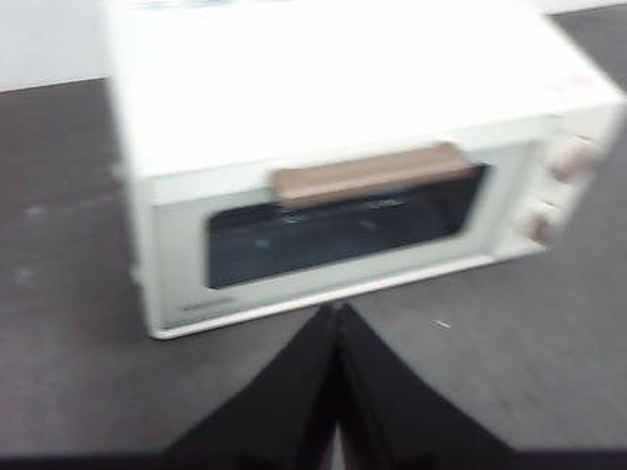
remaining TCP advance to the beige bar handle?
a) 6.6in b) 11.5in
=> b
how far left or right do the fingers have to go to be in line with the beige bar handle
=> 0.3in right
